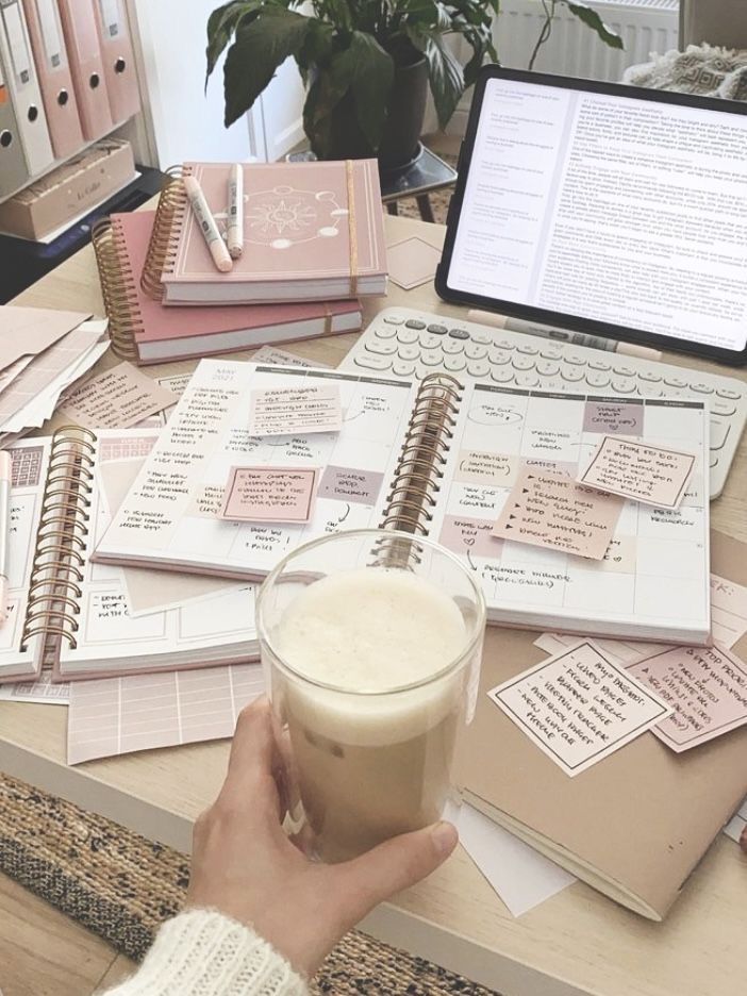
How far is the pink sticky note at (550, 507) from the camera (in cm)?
69.1
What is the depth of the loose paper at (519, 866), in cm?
53.3
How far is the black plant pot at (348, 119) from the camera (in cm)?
142.3
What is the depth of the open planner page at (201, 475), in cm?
74.4
